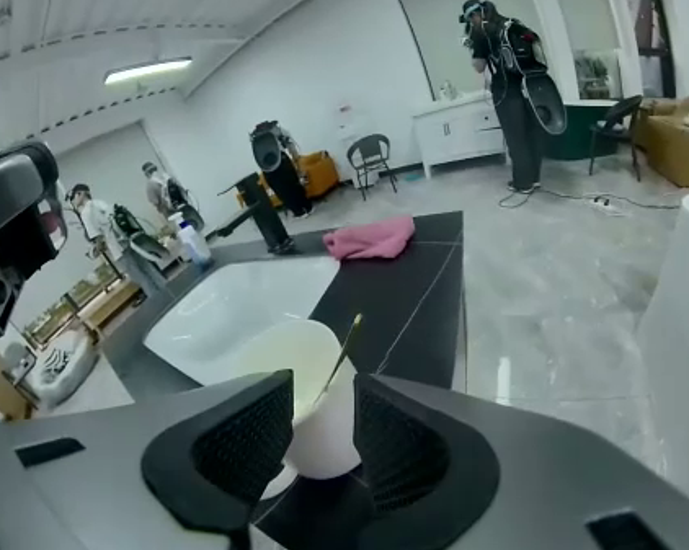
**Question:** What's the range from the camera to pixel (461, 128) in centimetres?
**Answer:** Roughly 227 centimetres from the viewpoint.

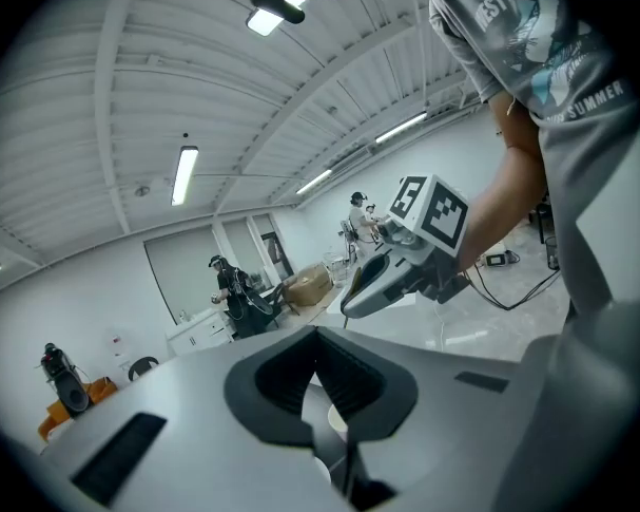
**Question:** What's the range from the camera to pixel (379, 158) in centimetres?
**Answer:** Roughly 355 centimetres from the viewpoint.

